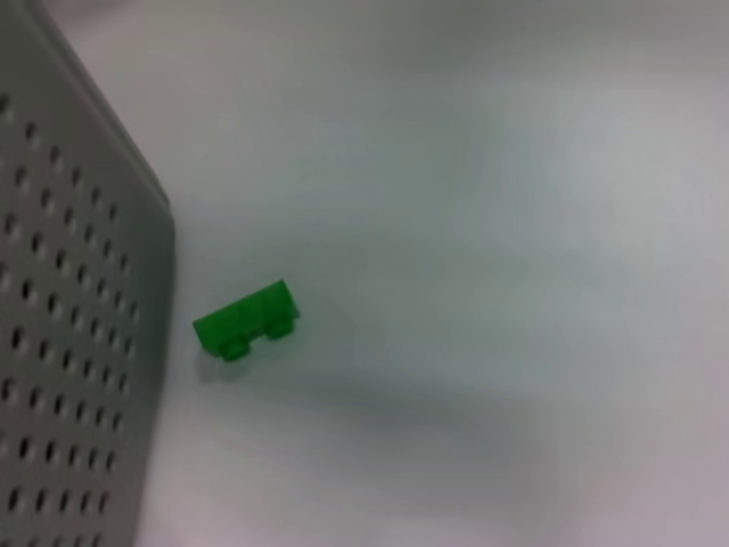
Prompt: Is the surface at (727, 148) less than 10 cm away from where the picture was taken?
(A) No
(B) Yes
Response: (A) No

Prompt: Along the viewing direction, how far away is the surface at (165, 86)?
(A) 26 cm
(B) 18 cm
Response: (A) 26 cm

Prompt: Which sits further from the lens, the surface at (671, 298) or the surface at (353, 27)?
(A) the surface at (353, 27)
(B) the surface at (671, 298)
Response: (A) the surface at (353, 27)

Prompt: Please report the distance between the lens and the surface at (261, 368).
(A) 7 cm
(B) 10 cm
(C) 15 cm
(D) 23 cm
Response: (D) 23 cm

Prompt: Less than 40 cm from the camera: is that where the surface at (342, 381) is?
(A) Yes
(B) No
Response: (A) Yes

